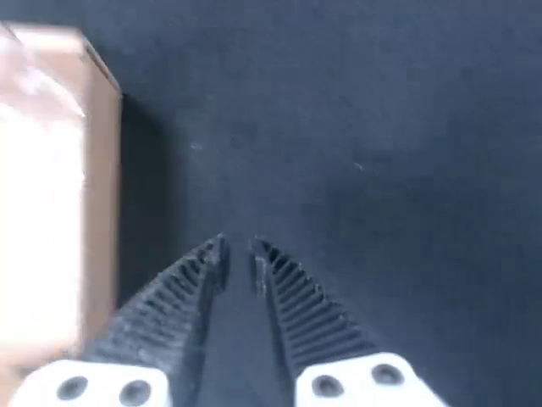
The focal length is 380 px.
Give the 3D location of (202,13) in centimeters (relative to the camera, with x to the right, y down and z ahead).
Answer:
(-3.5, -10.3, 21.5)

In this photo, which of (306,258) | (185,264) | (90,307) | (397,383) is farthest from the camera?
(306,258)

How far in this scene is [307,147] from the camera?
0.687ft

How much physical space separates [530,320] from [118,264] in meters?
0.22

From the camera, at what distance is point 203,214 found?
20.3 cm

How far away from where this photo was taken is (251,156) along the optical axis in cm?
20.7

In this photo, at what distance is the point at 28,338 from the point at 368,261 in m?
0.17

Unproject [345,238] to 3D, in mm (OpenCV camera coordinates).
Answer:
(42, 21, 205)

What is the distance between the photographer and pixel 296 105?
0.21 metres

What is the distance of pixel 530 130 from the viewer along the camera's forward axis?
0.22 meters

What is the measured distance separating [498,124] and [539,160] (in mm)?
30

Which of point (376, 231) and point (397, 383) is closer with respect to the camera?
point (397, 383)

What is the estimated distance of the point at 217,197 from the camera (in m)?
0.20

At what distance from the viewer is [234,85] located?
211 millimetres

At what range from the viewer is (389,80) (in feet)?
0.71

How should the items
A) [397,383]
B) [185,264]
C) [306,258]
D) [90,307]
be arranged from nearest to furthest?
[397,383], [185,264], [90,307], [306,258]

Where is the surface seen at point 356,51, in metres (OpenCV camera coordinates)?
(0.051, -0.083, 0.217)

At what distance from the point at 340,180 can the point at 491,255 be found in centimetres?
9.0

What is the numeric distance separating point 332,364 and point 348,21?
0.20 m

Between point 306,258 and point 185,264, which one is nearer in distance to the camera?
point 185,264

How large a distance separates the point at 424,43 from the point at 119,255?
0.20 m

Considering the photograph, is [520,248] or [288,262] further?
[520,248]

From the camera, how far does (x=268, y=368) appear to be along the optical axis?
0.20 meters
